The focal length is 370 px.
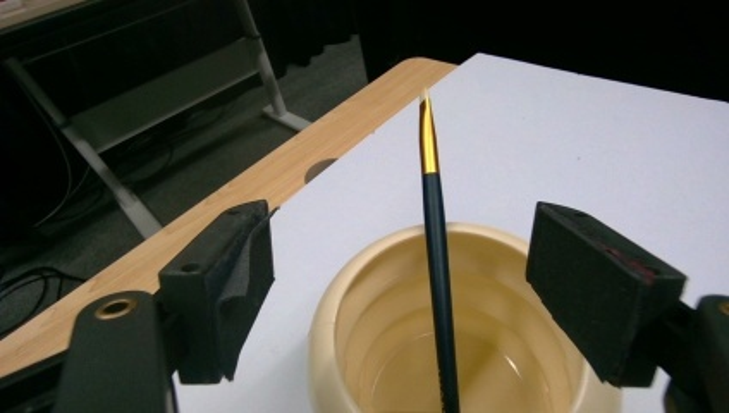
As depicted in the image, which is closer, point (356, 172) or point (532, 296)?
point (532, 296)

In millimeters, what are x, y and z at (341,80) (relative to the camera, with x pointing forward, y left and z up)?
(2010, 117, 680)

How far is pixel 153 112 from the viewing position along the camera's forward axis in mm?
1448

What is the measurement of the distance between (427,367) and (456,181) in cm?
15.6

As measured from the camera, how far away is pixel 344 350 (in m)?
0.155

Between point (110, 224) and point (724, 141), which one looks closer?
point (724, 141)

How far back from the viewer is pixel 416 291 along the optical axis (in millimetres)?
184

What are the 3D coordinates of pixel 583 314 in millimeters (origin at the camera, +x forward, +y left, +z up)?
(80, -48, -24)

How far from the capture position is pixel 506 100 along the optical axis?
0.374 m

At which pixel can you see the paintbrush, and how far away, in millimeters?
(434, 240), 137 millimeters

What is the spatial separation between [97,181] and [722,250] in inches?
75.27

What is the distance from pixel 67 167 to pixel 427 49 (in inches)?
53.86

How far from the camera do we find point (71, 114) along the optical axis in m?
1.279

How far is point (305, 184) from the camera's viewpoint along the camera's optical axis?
33.4 cm

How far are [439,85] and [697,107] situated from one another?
232 mm

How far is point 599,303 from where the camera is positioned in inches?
2.97

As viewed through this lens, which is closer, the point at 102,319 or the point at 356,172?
the point at 102,319

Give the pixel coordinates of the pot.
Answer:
[344,317]

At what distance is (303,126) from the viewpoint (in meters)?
1.689
